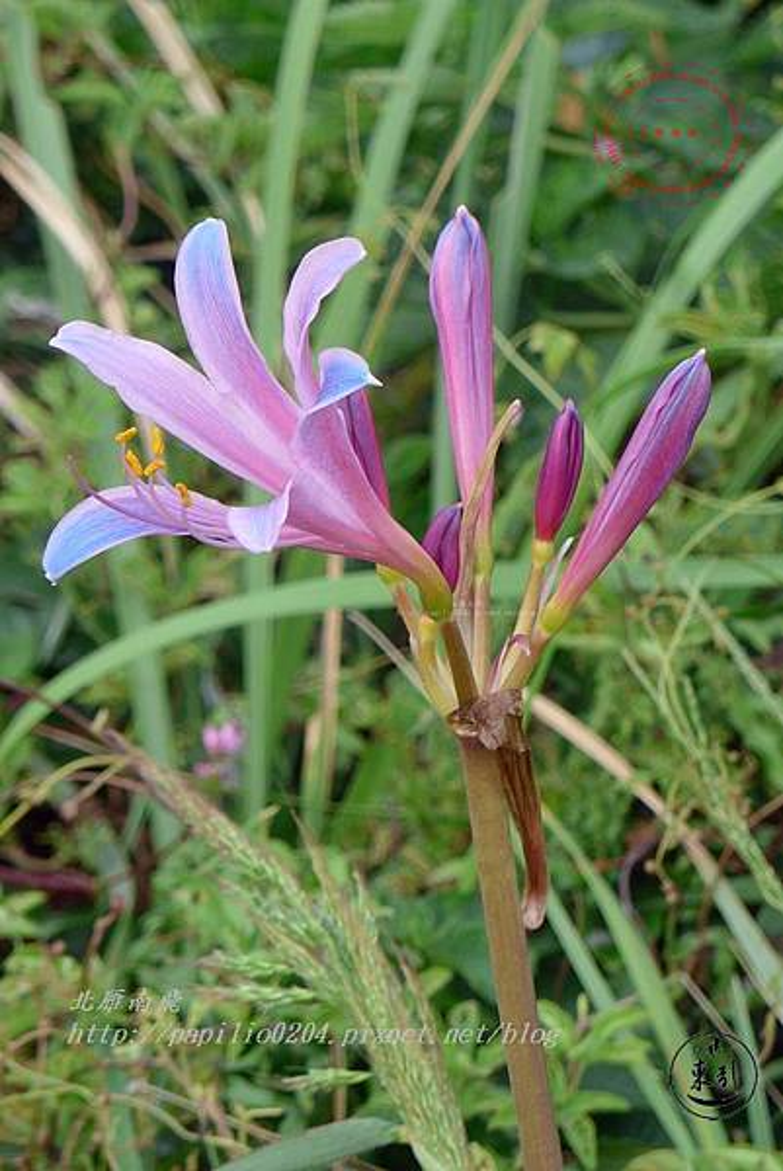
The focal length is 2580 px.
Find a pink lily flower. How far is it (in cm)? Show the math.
Position in the image: (247, 430)
Opposite edges: (67, 324), (450, 594)
Apparent span = sqrt((450 - 67)^2 + (594 - 324)^2) = 469 px
Real span ≈ 8.8 cm
Distance from the camera = focal length * real span / apparent span = 2580 * 8.8 / 469 = 48.4 cm
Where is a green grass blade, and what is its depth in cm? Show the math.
Position in the image: (637, 967)
Opposite edges: (547, 810), (719, 1142)
Apparent span = sqrt((719 - 547)^2 + (1142 - 810)^2) = 374 px
Real span ≈ 10.0 cm
Distance from the camera = focal length * real span / apparent span = 2580 * 10.0 / 374 = 69.0 cm
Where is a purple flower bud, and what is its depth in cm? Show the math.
Position in the image: (465, 340)
Opposite edges: (461, 207), (465, 500)
Apparent span = sqrt((465 - 461)^2 + (500 - 207)^2) = 293 px
Real span ≈ 5.8 cm
Distance from the camera = focal length * real span / apparent span = 2580 * 5.8 / 293 = 51.1 cm
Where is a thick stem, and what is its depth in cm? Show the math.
Position in the image: (504, 929)
Opposite edges: (450, 621), (543, 1168)
Apparent span = sqrt((543 - 450)^2 + (1168 - 621)^2) = 555 px
Real span ≈ 10.5 cm
Distance from the camera = focal length * real span / apparent span = 2580 * 10.5 / 555 = 48.8 cm
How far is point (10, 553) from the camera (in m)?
1.028
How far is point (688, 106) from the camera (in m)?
1.021
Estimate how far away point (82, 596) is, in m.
0.987
